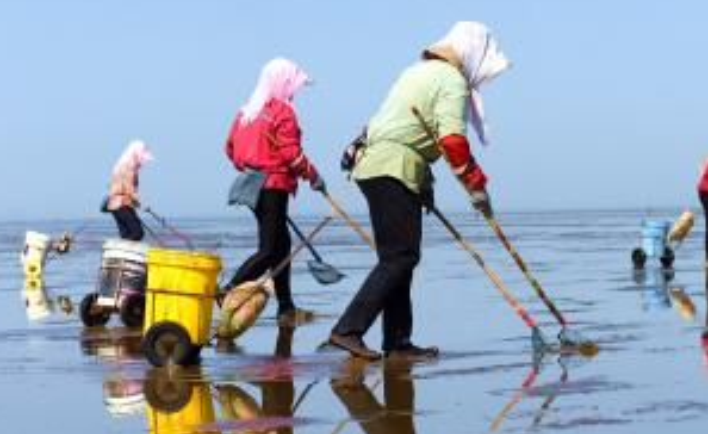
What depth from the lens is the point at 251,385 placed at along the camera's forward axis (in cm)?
889

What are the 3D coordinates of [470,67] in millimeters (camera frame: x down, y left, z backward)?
(-1005, -785, -9812)

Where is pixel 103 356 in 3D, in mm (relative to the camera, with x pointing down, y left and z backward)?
(1038, 1855, -11113)

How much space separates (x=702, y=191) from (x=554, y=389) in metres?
12.4

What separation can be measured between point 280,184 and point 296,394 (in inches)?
168

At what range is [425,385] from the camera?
8.51 metres

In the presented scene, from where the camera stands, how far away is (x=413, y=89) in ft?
31.4

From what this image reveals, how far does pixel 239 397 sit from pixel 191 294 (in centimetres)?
157

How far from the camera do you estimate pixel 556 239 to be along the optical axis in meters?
43.4

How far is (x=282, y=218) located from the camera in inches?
492

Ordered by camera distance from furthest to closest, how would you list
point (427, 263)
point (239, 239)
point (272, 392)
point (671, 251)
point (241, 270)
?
point (239, 239), point (427, 263), point (671, 251), point (241, 270), point (272, 392)

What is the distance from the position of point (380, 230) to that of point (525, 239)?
36005 mm

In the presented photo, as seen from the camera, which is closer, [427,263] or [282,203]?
[282,203]

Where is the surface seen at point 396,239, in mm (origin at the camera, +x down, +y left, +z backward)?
(147, -279, -9517)

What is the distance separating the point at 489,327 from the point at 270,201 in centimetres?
215

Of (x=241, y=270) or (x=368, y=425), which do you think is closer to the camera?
(x=368, y=425)

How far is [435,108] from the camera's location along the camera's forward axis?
951 centimetres

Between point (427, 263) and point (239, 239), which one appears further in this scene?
point (239, 239)

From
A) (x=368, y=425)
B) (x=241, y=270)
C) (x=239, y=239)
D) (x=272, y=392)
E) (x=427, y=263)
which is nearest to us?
(x=368, y=425)

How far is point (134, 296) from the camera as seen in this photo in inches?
530

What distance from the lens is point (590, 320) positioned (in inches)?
503

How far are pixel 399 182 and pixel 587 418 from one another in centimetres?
297

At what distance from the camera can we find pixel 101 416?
308 inches
